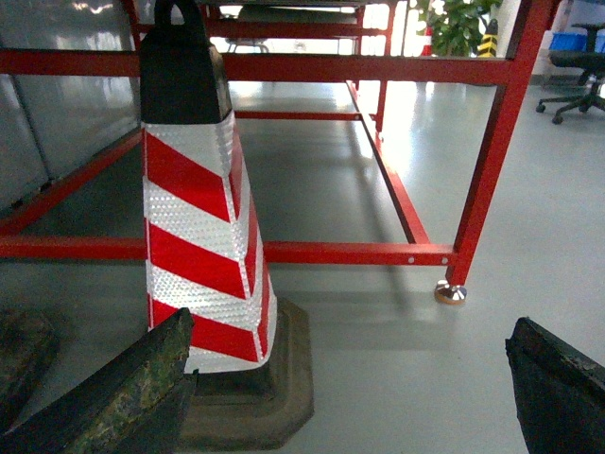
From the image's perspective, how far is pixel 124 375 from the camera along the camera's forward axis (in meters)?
0.074

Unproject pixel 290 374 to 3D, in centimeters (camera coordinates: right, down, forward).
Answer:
(-3.5, 26.5, 71.6)

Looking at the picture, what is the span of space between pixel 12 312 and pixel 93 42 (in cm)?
120.5

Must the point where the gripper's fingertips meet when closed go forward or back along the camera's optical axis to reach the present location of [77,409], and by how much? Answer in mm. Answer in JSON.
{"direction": "back", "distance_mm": 35}

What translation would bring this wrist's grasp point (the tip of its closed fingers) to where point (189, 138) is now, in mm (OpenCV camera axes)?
(-162, -146, 381)

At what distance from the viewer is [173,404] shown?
86 millimetres

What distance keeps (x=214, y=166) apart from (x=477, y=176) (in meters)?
0.547

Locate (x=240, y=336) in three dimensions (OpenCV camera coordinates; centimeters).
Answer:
(-11.2, 16.7, 61.8)

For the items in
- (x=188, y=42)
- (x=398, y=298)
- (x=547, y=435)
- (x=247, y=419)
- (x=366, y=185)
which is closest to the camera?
(x=547, y=435)

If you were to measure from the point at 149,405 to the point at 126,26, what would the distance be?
213.5 centimetres

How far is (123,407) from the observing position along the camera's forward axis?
0.068m

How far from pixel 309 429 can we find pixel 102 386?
0.662 metres

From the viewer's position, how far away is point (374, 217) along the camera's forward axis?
4.347 ft

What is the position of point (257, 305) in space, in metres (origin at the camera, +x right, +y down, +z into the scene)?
(-0.085, 0.118, 0.624)

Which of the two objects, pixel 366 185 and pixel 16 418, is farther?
pixel 366 185

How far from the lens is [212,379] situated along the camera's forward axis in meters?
0.652

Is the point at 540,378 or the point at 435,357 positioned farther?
the point at 435,357

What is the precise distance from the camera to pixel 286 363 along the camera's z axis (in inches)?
28.86

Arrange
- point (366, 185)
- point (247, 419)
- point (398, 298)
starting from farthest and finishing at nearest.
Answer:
point (366, 185), point (398, 298), point (247, 419)

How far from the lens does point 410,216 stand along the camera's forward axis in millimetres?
1035

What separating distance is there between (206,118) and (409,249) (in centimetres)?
57.8

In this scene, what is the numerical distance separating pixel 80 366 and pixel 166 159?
533 mm

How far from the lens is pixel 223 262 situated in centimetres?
55.9

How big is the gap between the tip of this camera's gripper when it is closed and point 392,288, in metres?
0.918

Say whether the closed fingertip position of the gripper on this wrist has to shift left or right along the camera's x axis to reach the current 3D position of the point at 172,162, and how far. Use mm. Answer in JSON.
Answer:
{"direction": "left", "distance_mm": 188}

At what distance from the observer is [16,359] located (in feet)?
2.291

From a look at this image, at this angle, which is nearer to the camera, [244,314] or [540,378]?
[540,378]
